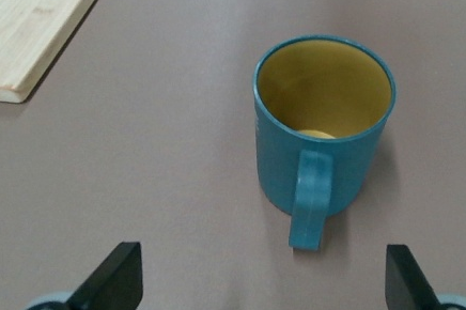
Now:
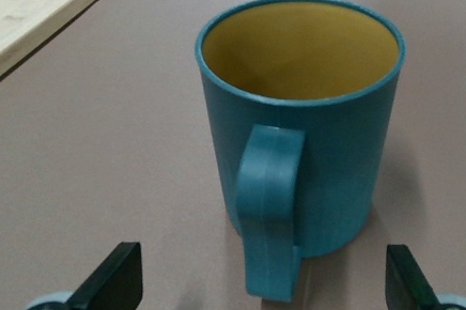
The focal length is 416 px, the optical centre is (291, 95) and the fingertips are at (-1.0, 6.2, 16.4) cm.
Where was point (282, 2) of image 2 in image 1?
[305, 40]
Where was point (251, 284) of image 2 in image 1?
[293, 242]
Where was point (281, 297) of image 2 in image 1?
[312, 248]
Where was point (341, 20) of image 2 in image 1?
[347, 54]
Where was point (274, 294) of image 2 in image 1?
[307, 246]
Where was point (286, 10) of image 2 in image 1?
[308, 45]
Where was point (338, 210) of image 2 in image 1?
[346, 191]
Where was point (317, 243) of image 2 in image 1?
[331, 209]
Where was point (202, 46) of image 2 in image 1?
[256, 83]
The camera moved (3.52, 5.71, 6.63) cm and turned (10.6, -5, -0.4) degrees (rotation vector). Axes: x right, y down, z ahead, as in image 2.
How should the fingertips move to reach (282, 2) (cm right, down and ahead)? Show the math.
In image 1: (305, 40)
Lens distortion: small
Without the rotation = (305, 40) rotated by (-10.6, 5, 0.4) degrees = (342, 117)
Disparity in y = 117 - 2 = 115 px
Pixels from centre = 117 - 95 = 22 px
Depth = (focal length * move down - pixels from centre * move ahead) / disparity = (416 * 5.71 - 22 * 6.63) / 115 = (2375.36 - 145.86) / 115 = 2229.5 / 115 = 19.4 cm
Right of the camera = (x - centre x) * depth / focal length = (282 - 291) * 19.4 / 416 = -0.4 cm
Down from the camera = (y - centre y) * depth / focal length = (2 - 95) * 19.4 / 416 = -4.3 cm
From the fingertips = (right, down, depth) - fingertips = (-0.4, -4.3, 19.4) - (-1.0, 6.2, 16.4) = (0.6, -10.5, 3.0) cm
Between the fingers? no
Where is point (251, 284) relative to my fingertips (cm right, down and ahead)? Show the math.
In image 1: (293, 242)
Lens distortion: small
Without the rotation = (293, 242) rotated by (-10.6, 5, 0.4) degrees = (330, 337)
Disparity in x = 330 - 251 = 79 px
Pixels from centre = 330 - 291 = 39 px
Depth = (focal length * move right - pixels from centre * move ahead) / disparity = (416 * 3.52 - 39 * 6.63) / 79 = (1464.32 - 258.57) / 79 = 1205.75 / 79 = 15.3 cm
Right of the camera = (x - centre x) * depth / focal length = (251 - 291) * 15.3 / 416 = -1.5 cm
Down from the camera = (y - centre y) * depth / focal length = (284 - 95) * 15.3 / 416 = 7.0 cm
From the fingertips = (right, down, depth) - fingertips = (-1.5, 7.0, 15.3) - (-1.0, 6.2, 16.4) = (-0.5, 0.8, -1.1) cm
Between the fingers? yes
